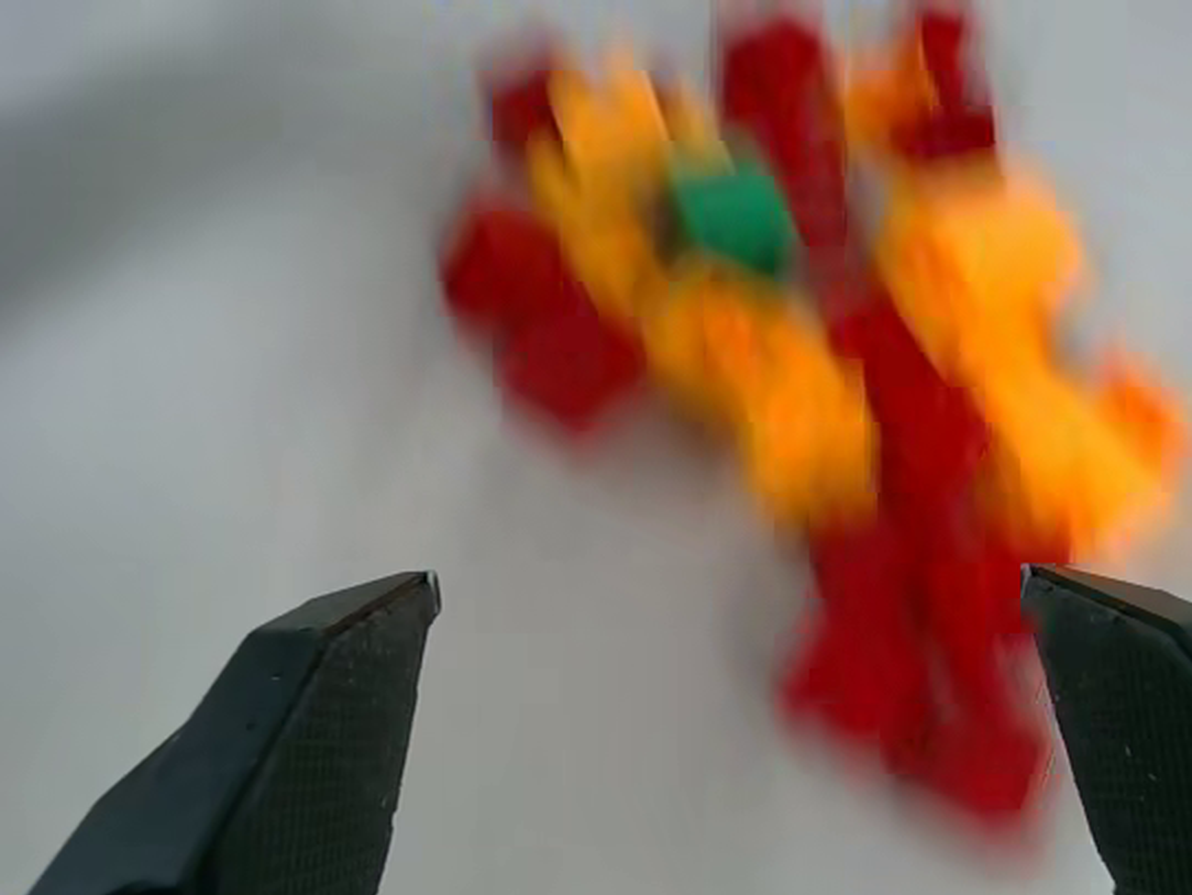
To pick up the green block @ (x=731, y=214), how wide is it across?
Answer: about 31 mm
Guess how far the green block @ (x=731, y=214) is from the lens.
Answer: about 224 mm
